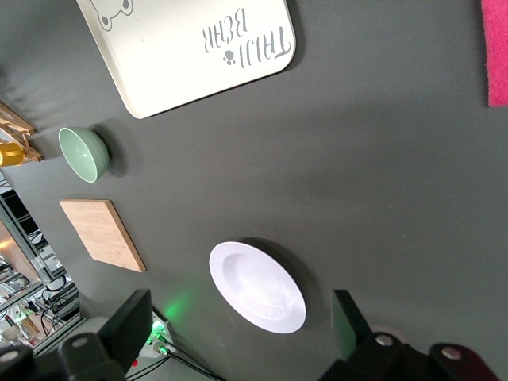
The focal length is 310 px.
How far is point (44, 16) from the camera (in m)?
0.615
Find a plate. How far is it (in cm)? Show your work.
Location: (255, 288)
Edges: (216, 246), (299, 328)
Size in the image = sqrt((299 - 216)**2 + (328 - 246)**2) = 117 px
Actual size ~ 21.6 cm
Depth = focal length * actual size / size in the image = 310 * 21.6 / 117 = 57.2 cm
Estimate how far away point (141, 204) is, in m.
0.752
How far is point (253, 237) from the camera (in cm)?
57.2
